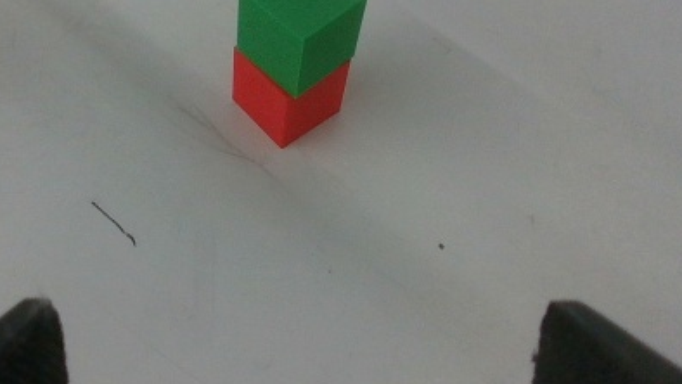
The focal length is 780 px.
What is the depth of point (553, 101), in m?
0.522
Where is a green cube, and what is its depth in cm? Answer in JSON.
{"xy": [302, 6], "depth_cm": 40.9}
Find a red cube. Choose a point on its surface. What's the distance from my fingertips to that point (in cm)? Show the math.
Where the fingertips would meet: pixel (298, 358), depth ≈ 11.9 cm
Red cube: pixel (286, 116), depth ≈ 45.9 cm
Forward = object depth − fingertip depth = 45.9 − 11.9 = 34.0 cm
Right of the fingertips ≈ 1.4 cm
Down from the fingertips ≈ -5.0 cm
Total distance = √(forward² + right² + down²) = √(34.0² + 1.4² + (-5.0)²) = 34.4 cm
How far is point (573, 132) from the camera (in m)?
0.508
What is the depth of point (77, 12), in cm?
53.7
